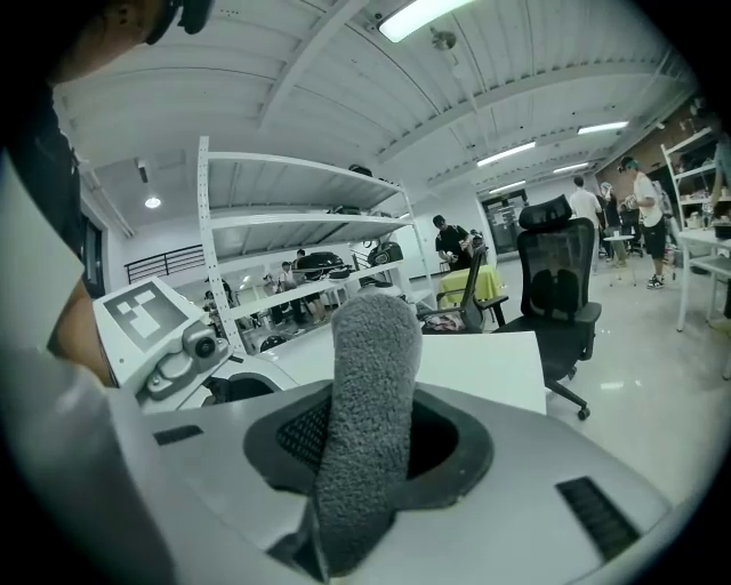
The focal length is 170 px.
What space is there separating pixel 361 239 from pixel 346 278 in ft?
3.518

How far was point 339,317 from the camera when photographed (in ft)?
0.279

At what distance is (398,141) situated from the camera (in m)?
2.177

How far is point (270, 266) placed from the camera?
620.3 centimetres

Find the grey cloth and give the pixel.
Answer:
(368,390)

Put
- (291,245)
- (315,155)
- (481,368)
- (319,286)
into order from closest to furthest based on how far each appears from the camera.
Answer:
(481,368)
(319,286)
(291,245)
(315,155)

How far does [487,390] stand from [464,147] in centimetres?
421.2

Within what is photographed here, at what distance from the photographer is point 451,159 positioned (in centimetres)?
297.7

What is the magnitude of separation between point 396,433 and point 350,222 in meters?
1.312

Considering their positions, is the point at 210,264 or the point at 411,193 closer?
the point at 210,264

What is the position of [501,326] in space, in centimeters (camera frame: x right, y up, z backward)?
(87.3, -21.2, -95.7)

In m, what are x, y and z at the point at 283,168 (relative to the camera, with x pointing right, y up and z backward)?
(-0.576, 0.855, -0.957)

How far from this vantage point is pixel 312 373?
0.496m

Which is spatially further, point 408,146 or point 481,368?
point 408,146

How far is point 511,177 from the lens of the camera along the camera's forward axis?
12.540ft

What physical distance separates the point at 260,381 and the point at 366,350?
0.401 feet

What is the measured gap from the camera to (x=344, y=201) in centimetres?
180.5

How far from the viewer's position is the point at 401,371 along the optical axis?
0.228 feet
